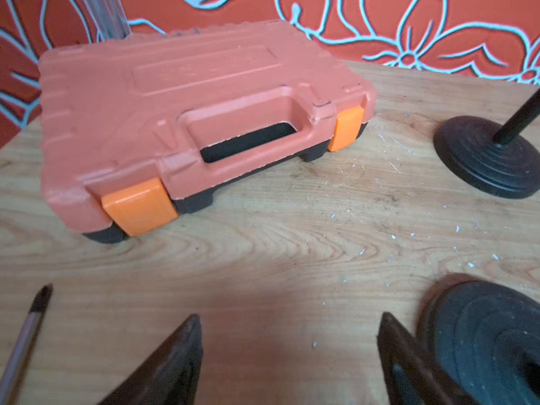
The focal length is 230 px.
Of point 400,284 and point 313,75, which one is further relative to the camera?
point 313,75

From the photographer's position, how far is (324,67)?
232 mm

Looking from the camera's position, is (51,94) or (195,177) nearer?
(195,177)

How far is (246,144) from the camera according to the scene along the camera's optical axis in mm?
203

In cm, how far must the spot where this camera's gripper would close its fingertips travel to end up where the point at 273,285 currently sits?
7.0

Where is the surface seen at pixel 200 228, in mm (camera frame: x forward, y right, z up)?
(191, -55, -19)

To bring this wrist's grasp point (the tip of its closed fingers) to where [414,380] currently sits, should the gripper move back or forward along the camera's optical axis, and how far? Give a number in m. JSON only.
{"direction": "back", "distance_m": 0.030}

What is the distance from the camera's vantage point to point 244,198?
0.682 feet

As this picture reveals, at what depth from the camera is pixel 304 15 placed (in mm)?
357

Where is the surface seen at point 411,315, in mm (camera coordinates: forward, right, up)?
(155, 101, -75)

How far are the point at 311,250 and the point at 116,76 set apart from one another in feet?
0.71

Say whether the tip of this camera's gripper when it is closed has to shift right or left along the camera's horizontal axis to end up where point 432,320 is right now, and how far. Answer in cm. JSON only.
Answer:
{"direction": "right", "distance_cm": 9.8}

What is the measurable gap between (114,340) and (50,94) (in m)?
0.18

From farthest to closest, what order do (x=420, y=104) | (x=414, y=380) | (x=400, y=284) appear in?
(x=420, y=104), (x=400, y=284), (x=414, y=380)

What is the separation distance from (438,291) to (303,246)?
10.6cm

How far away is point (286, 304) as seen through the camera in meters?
0.16

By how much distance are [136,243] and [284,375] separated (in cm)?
13.6

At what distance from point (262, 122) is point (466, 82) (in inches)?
14.85

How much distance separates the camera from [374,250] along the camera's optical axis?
181mm

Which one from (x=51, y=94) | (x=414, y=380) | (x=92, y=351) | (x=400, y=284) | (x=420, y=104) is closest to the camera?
(x=414, y=380)

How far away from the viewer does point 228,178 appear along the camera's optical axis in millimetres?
182

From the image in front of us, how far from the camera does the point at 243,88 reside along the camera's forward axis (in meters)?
0.20

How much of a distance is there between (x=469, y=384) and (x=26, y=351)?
254 mm

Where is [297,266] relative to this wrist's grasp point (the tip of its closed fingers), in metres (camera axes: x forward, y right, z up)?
(0.077, 0.014, 0.002)

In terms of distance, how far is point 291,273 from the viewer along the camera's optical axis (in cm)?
17.1

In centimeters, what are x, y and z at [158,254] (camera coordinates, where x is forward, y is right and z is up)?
(17.8, -8.2, -3.6)

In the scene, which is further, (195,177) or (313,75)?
(313,75)
